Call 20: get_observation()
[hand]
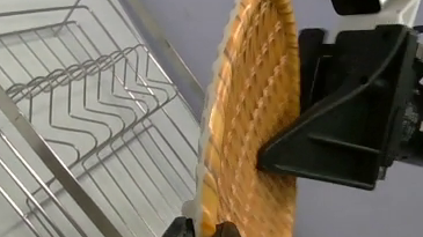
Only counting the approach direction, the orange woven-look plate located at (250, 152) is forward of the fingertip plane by 7.6 cm.
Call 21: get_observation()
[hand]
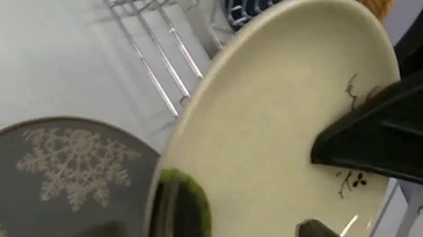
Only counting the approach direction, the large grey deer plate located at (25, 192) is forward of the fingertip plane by 9.4 cm.
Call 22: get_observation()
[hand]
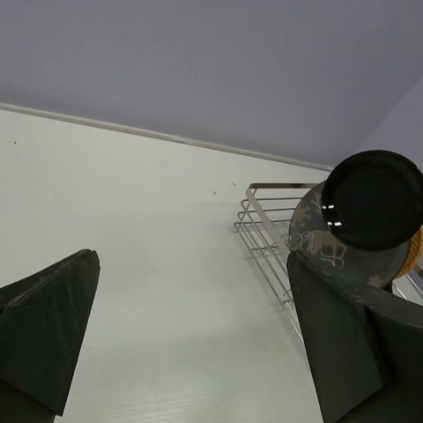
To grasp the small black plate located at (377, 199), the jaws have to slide right.
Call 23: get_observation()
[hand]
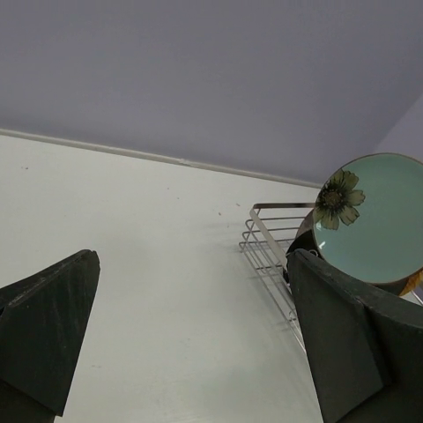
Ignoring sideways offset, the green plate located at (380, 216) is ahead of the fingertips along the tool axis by 23.1 cm.
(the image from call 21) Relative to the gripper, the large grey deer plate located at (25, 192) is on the left.
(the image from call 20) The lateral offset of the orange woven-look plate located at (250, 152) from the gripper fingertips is 2.0 cm to the right.
